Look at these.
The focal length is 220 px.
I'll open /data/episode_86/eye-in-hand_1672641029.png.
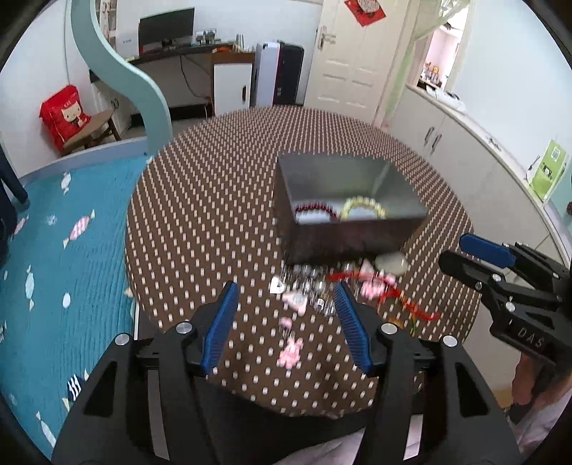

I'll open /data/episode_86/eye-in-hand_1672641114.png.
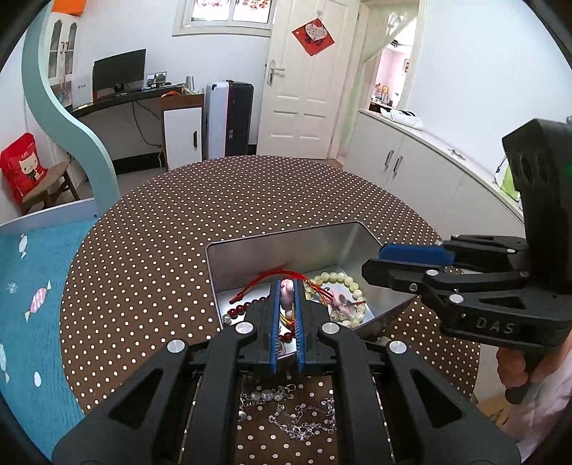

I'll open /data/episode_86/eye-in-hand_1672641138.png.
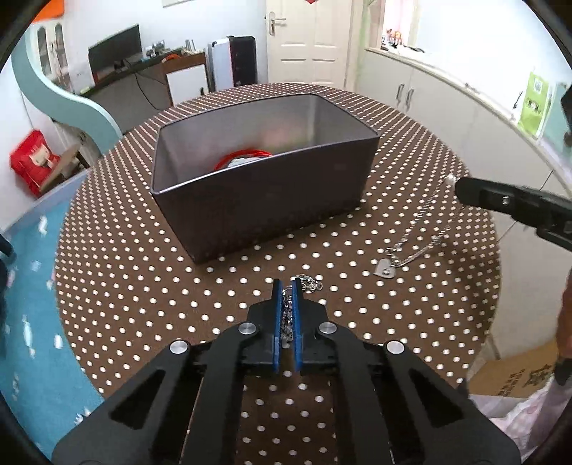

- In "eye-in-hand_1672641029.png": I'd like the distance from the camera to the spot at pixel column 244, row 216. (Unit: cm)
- It's about 24 cm away.
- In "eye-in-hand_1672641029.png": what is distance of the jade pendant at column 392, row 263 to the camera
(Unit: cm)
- 22 cm.
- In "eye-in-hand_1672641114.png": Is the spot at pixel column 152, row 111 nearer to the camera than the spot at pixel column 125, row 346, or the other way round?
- The spot at pixel column 125, row 346 is closest.
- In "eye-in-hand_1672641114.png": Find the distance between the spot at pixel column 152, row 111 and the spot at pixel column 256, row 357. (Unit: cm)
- Close to 220 cm.
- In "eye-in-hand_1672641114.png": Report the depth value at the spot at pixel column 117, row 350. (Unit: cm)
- 13 cm from the camera.
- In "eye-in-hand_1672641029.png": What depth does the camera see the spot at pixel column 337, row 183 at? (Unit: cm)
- I'd estimate 26 cm.
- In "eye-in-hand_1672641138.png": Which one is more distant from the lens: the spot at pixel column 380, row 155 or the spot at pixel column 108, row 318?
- The farther one is the spot at pixel column 380, row 155.
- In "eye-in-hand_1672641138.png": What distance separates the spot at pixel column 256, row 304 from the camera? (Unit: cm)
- Its depth is about 10 cm.
